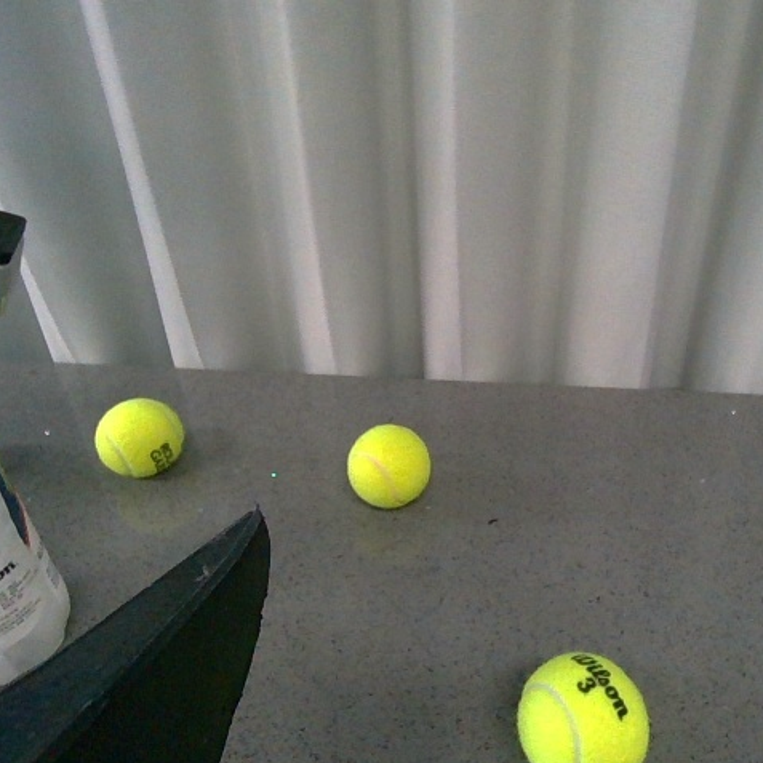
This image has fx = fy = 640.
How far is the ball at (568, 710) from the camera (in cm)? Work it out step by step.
Actual size ~ 6.4 cm
Edges: (519, 710), (645, 710)
Size in pixels = 645 - 519 = 126 px
Depth = focal length * actual size / size in pixels = 640 * 6.4 / 126 = 32.5 cm
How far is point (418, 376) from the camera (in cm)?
75.5
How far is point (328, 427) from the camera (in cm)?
64.1
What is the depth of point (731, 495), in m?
0.555
